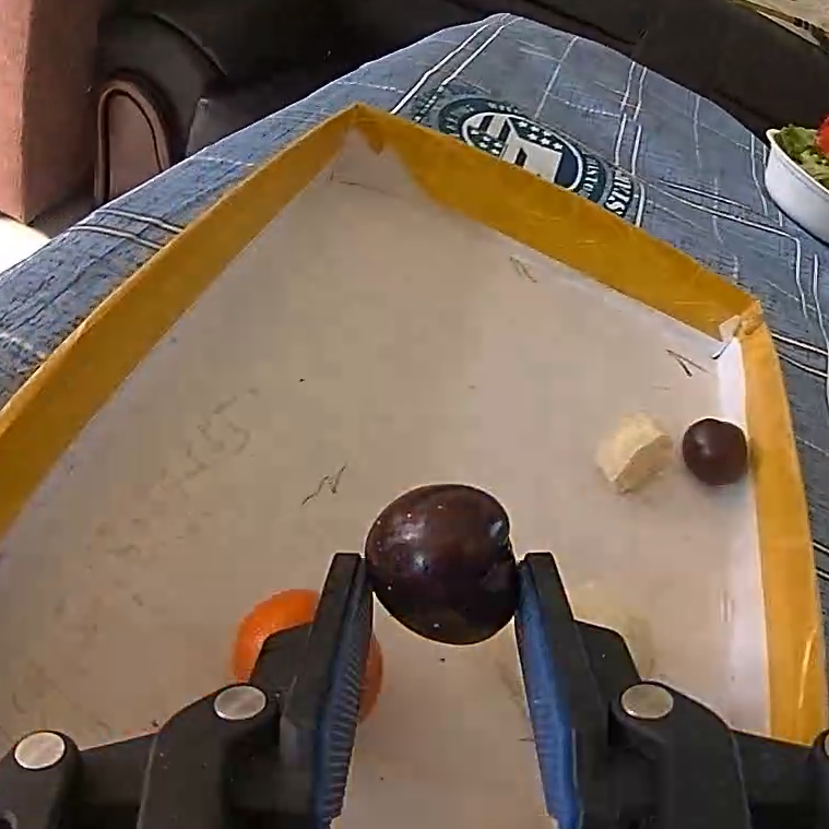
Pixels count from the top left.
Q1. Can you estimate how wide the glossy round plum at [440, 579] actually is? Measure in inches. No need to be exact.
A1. 1 inch

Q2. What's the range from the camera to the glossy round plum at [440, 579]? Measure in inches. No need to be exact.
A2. 4 inches

